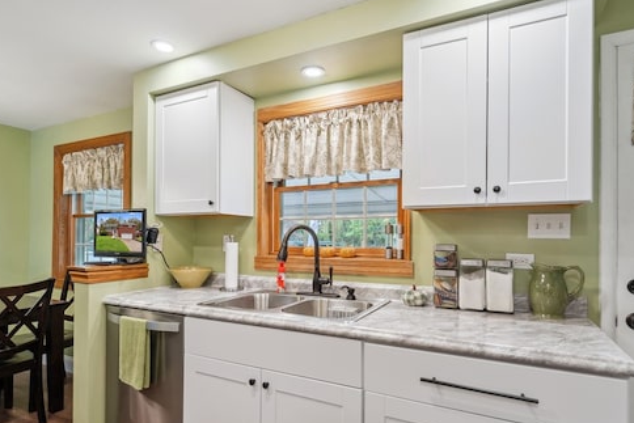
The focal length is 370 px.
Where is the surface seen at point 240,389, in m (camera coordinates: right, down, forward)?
(-0.35, 0.82, 1.67)

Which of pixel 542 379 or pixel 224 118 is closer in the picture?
pixel 542 379

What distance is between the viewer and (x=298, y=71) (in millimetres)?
2299

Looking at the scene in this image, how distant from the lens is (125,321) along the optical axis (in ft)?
6.48

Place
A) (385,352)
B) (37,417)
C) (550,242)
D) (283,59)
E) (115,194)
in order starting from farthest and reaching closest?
(115,194), (37,417), (283,59), (550,242), (385,352)

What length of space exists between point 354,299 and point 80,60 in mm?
2384

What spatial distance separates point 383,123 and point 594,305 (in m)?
1.42

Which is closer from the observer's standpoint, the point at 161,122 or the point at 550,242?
the point at 550,242

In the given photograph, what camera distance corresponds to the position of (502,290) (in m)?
1.70

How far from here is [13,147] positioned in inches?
160

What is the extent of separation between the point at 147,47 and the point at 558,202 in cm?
243

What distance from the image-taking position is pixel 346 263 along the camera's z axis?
2277 mm

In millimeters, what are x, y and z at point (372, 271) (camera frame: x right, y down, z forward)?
(334, 365, 2198)

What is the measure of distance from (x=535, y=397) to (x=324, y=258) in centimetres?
144

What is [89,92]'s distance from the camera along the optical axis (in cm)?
317

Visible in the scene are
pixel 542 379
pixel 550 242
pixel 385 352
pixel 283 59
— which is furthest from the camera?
pixel 283 59

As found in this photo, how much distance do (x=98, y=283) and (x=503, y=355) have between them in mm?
2082

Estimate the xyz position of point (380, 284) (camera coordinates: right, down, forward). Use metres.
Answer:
(0.38, 0.44, 2.16)

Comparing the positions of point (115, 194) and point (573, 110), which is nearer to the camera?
point (573, 110)

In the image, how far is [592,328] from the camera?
1.44 m

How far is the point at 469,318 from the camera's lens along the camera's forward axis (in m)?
1.60

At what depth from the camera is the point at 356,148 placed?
232 centimetres

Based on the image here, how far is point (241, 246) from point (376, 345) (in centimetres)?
154
